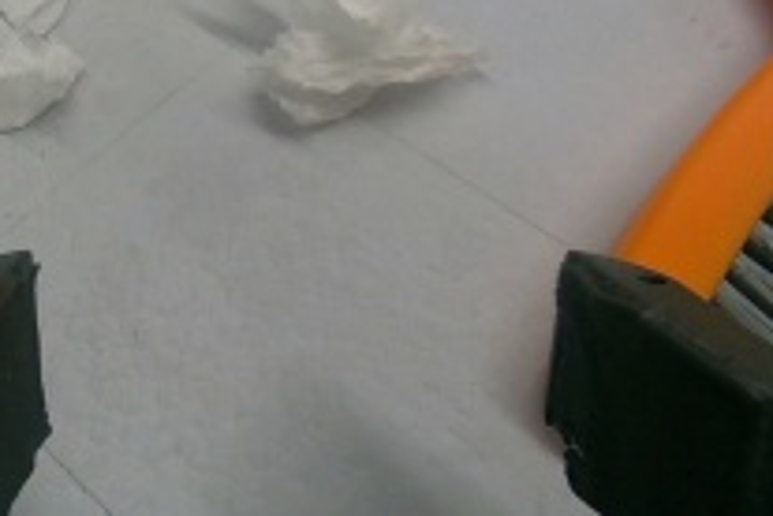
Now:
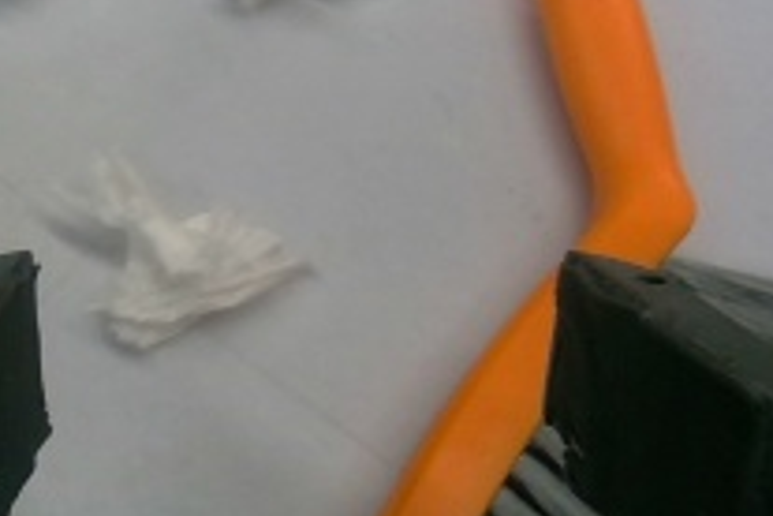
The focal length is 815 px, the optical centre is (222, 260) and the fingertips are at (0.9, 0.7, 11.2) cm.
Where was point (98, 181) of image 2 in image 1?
out of view
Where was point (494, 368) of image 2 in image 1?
[693, 174]
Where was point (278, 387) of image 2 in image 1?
[452, 176]
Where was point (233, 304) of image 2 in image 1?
[411, 80]
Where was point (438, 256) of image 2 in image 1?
[620, 70]
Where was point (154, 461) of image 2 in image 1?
[314, 237]
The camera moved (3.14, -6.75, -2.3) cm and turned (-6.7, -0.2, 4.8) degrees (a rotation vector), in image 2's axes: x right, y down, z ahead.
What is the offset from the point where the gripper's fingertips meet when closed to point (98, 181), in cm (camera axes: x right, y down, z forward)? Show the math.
Same point in image 1: out of view, so can't triangulate
Depth by eye ~ 18.6 cm
Right of the camera = (x - centre x) * depth / focal length = (98 - 222) * 18.6 / 815 = -2.8 cm
Down from the camera = (y - centre y) * depth / focal length = (181 - 260) * 18.6 / 815 = -1.8 cm
From the fingertips = (right, down, depth) - fingertips = (-2.8, -1.8, 18.6) - (0.9, 0.7, 11.2) = (-3.7, -2.5, 7.4) cm
Between the fingers? no
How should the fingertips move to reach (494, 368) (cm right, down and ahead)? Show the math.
Same point in image 1: (693, 174)
Lens distortion: small
With the camera's turn undone = (693, 174) rotated by (6.7, 0.2, -4.8) degrees = (694, 35)
Shift in y = 35 - 368 = -333 px
Pixels from centre = 35 - 260 = -225 px
Depth = (focal length * move down - pixels from centre * move ahead) / shift = (815 * (-6.75) - (-225) * (-2.3)) / (-333) = (-5501.25 - 517.5) / (-333) = -6018.75 / (-333) = 18.1 cm
Right of the camera = (x - centre x) * depth / focal length = (494 - 222) * 18.1 / 815 = 6.0 cm
Down from the camera = (y - centre y) * depth / focal length = (368 - 260) * 18.1 / 815 = 2.4 cm
From the fingertips = (right, down, depth) - fingertips = (6.0, 2.4, 18.1) - (0.9, 0.7, 11.2) = (5.1, 1.7, 6.9) cm
Between the fingers? no
